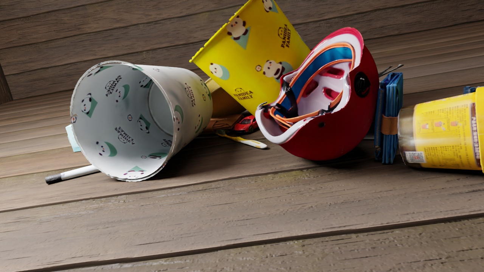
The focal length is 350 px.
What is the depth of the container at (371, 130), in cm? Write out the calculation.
Endpoints: (401, 100), (366, 139)
True size ≈ 10.7 cm
Size in pixels = √((401 - 366)² + (139 - 100)²) = 52 px
Distance from the camera = focal length × true size / size in pixels = 350 × 10.7 / 52 = 72.0 cm
